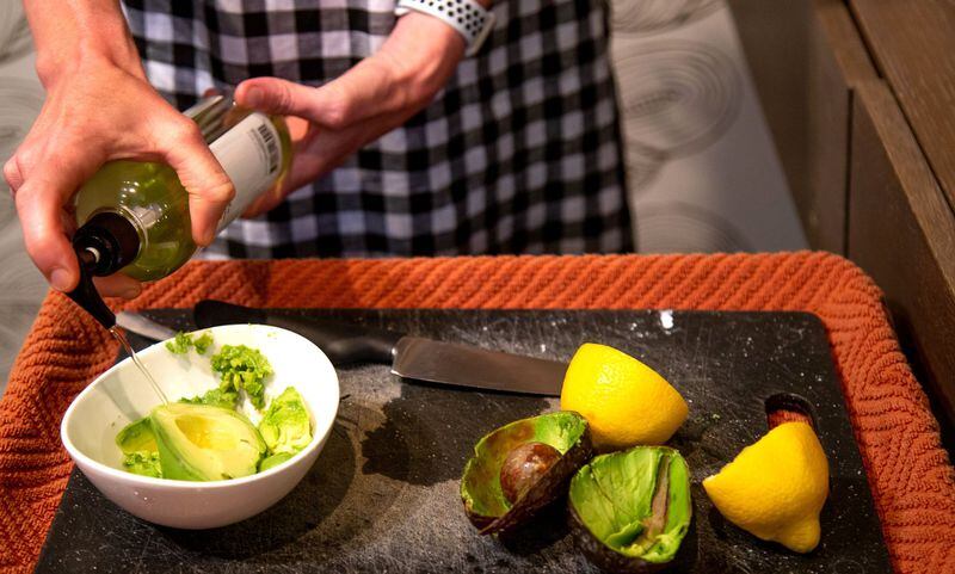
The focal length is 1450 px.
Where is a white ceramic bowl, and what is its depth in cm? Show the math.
Location: (196, 380)
Opposite edges: (74, 461), (337, 387)
Size in the image = sqrt((337 - 74)^2 + (461 - 387)^2) = 273 px
Real size: about 16.7 cm
Distance = focal length * real size / size in the image = 1450 * 16.7 / 273 = 88.7 cm
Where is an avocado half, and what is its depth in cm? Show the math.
Location: (542, 488)
Opposite edges: (467, 513), (585, 419)
Size in the image = sqrt((585 - 467)^2 + (513 - 419)^2) = 151 px
Real size: about 9.2 cm
Distance = focal length * real size / size in the image = 1450 * 9.2 / 151 = 88.3 cm
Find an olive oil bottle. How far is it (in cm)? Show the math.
Location: (160, 202)
Opposite edges: (69, 292), (279, 118)
Size in the image = sqrt((279 - 69)^2 + (292 - 118)^2) = 273 px
Real size: about 17.4 cm
Distance = focal length * real size / size in the image = 1450 * 17.4 / 273 = 92.4 cm
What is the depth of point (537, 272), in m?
1.087
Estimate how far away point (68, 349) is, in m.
1.026
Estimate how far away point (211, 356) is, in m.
0.950
